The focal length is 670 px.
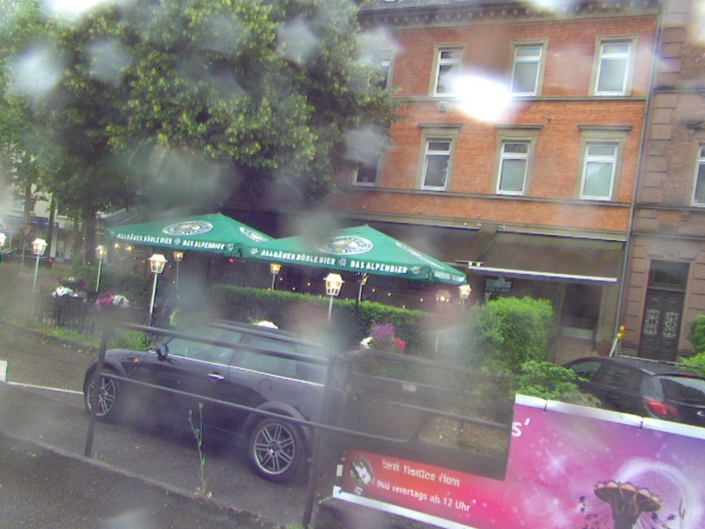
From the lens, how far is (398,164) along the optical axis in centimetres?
2678

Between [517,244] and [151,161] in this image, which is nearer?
[151,161]

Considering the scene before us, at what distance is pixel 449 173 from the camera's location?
2603 centimetres

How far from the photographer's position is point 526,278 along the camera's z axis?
21715 mm

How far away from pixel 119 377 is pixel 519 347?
1230cm

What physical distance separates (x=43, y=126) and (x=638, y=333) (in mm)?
20699

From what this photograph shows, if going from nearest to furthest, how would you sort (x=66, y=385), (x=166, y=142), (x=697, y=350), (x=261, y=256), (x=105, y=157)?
(x=66, y=385) < (x=261, y=256) < (x=166, y=142) < (x=697, y=350) < (x=105, y=157)

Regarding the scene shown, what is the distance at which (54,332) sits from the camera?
50.2 ft

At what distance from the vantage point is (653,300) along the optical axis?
922 inches

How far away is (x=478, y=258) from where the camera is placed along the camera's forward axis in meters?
22.9

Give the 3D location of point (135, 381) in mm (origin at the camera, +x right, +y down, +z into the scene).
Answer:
(-2486, 1286, 7381)

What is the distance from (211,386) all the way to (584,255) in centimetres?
1850

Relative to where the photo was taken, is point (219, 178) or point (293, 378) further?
point (219, 178)

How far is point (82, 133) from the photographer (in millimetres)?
20087

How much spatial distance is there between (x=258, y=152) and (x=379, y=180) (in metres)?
8.27

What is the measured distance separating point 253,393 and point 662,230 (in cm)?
2002

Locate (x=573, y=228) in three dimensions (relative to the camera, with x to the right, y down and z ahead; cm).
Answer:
(743, -116, 2426)

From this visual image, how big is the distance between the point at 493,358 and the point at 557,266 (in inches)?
401

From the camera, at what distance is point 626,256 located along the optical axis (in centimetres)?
2363

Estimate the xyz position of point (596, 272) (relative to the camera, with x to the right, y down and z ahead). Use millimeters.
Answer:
(7233, 255, 21370)

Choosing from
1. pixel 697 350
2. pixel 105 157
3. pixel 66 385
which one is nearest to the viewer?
pixel 66 385

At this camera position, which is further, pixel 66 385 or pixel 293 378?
pixel 66 385

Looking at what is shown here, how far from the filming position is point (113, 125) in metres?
19.2
